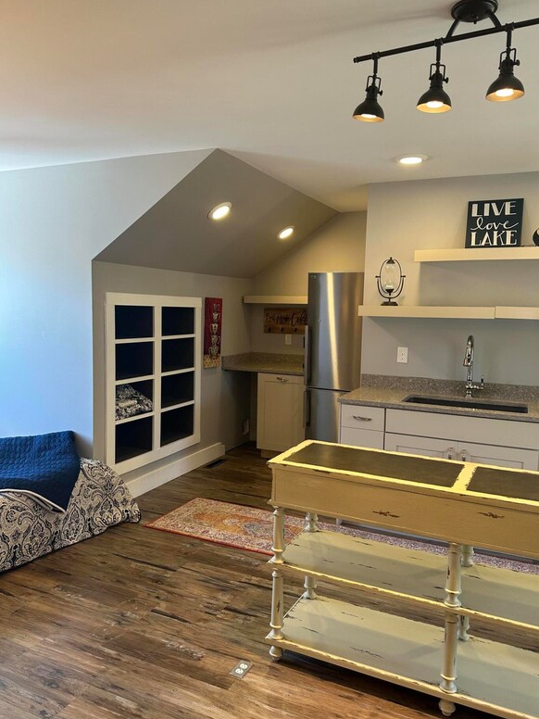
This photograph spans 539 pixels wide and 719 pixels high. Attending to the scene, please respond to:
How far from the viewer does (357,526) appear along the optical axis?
3749 millimetres

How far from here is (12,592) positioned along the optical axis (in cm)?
281

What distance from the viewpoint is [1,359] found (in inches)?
164

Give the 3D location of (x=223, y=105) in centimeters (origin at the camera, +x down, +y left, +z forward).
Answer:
(-119, 21, 253)

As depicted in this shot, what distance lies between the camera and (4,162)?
12.4ft

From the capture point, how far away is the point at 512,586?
86.3 inches

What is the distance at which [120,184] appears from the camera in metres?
3.61

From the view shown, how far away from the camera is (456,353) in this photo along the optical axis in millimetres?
3921

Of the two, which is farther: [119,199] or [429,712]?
[119,199]

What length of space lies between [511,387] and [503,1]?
8.79ft

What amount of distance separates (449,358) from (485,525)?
224cm

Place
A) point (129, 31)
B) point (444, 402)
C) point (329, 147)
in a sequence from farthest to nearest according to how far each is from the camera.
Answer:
point (444, 402), point (329, 147), point (129, 31)

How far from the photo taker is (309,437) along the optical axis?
479 cm

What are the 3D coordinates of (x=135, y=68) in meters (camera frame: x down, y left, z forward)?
(-1.14, 0.52, 2.12)

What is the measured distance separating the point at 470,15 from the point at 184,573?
112 inches

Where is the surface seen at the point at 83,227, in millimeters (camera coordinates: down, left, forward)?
(-910, 1280, 3735)

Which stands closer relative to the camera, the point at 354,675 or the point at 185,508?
the point at 354,675

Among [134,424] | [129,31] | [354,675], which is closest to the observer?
[129,31]

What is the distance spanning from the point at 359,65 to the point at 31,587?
2.94 meters

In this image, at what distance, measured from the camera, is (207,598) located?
2781 mm

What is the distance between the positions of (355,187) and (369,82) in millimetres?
2065

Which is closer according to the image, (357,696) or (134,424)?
(357,696)

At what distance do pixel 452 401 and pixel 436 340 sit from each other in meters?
0.50
